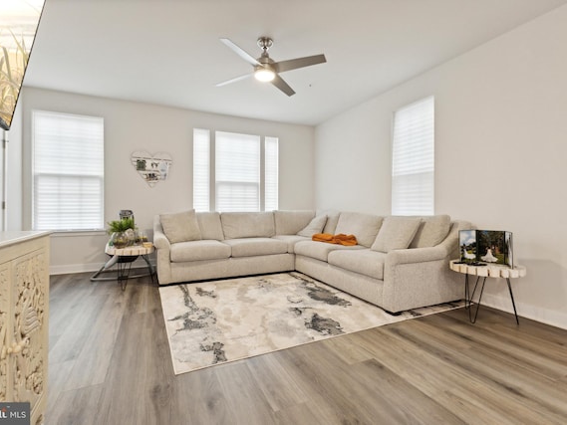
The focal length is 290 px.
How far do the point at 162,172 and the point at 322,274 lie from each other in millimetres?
3180

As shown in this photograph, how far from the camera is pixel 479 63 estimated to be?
3.16m

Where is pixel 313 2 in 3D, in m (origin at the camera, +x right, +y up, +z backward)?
(0.25, 1.77, -2.46)

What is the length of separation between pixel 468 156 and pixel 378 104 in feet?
5.65

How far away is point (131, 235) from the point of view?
152 inches

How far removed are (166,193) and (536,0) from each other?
5058 mm

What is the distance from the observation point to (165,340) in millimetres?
2205

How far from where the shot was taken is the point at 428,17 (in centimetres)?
264

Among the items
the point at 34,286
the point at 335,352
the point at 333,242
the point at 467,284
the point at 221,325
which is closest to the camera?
the point at 34,286

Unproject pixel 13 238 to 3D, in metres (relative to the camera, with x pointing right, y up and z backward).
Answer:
(-1.01, -0.10, -1.08)

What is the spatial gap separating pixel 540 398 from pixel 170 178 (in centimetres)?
503

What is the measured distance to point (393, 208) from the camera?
14.1 ft

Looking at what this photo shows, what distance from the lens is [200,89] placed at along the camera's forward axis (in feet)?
13.8

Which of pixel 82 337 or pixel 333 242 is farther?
pixel 333 242

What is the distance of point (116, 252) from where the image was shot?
3597mm

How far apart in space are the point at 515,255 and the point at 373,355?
196cm

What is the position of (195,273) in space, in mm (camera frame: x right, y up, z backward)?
(-1170, -810, -3854)

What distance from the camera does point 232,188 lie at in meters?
5.52

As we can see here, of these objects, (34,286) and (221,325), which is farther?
(221,325)

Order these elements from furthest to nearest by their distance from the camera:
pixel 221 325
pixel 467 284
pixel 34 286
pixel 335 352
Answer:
pixel 467 284 → pixel 221 325 → pixel 335 352 → pixel 34 286

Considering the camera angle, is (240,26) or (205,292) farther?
(205,292)

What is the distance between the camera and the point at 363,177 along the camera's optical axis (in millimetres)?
4861

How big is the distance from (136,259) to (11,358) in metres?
3.81
